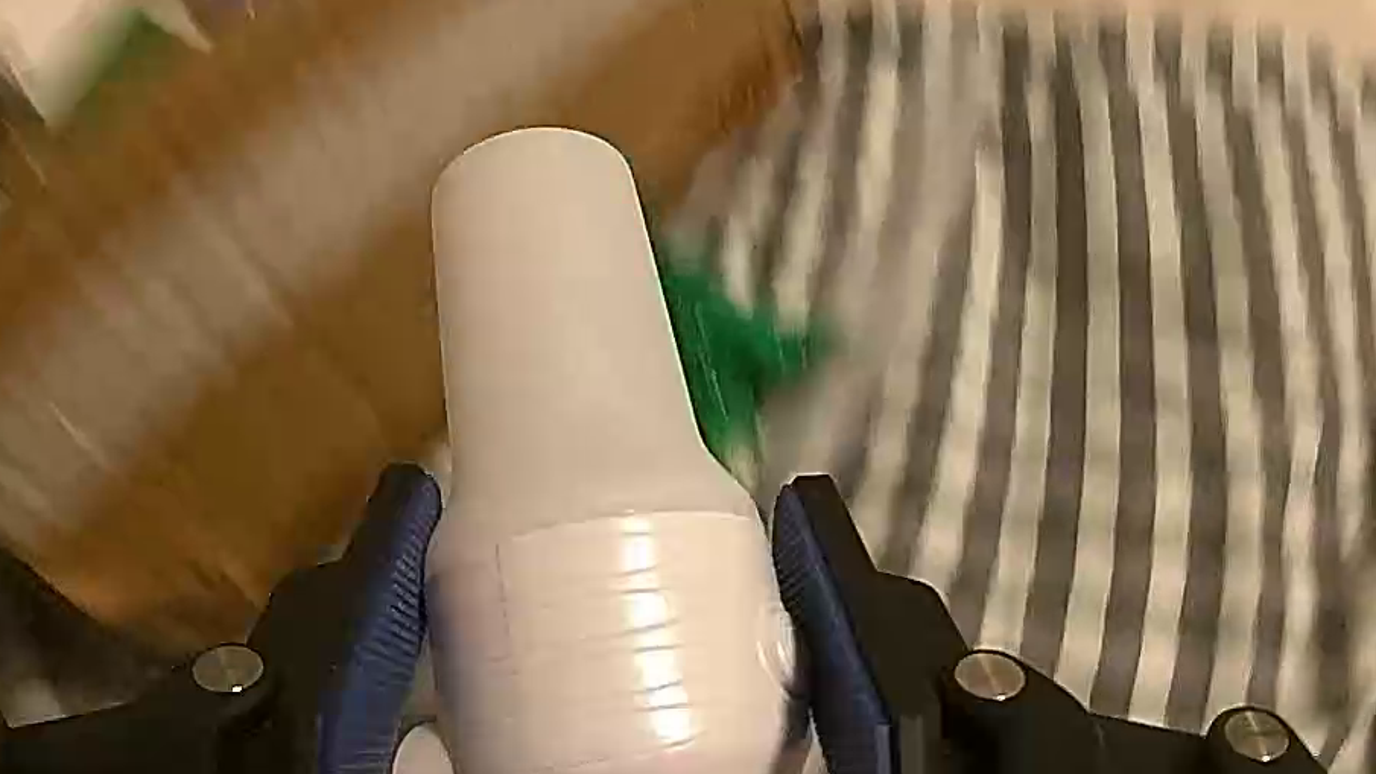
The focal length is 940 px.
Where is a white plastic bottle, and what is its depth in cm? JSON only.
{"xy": [596, 555], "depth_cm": 9.6}
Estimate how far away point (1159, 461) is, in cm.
19.2
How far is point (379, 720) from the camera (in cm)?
8.5
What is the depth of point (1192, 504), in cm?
18.2
